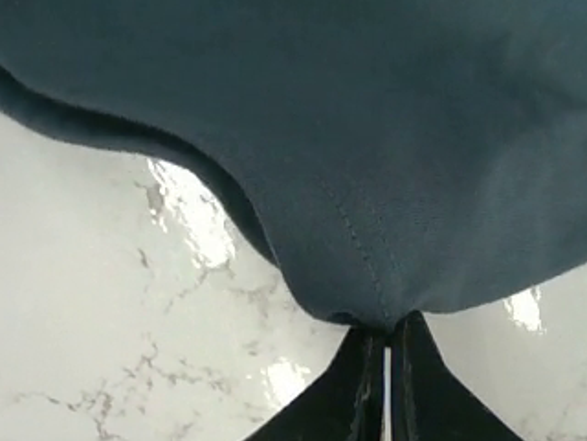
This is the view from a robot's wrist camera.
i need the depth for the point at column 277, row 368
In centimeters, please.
From the viewpoint of this photo, the point at column 277, row 368 is 27.6 cm away.
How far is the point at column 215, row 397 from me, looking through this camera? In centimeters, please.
The point at column 215, row 397 appears at a camera distance of 27.6 cm.
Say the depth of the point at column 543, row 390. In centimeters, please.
From where the picture was taken, the point at column 543, row 390 is about 31.2 cm away.
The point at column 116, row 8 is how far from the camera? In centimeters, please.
From the lens, the point at column 116, row 8 is about 20.2 cm away.
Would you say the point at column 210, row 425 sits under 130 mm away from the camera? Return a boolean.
false
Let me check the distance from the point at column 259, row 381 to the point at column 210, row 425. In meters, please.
Taking depth into account, the point at column 259, row 381 and the point at column 210, row 425 are 0.027 m apart.
